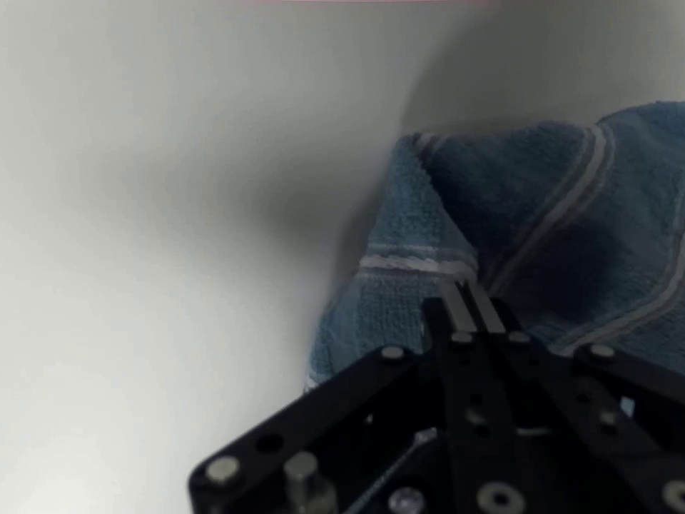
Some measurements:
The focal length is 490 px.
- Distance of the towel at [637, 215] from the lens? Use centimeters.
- It's 18.9 centimeters away.
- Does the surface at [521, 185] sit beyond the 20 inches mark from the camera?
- no
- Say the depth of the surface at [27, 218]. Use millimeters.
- I'd estimate 184 millimeters.
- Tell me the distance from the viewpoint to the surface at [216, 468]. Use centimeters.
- 8.5 centimeters.
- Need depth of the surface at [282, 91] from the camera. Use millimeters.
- It's roughly 179 millimeters from the lens.
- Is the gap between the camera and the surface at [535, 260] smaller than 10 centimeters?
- no
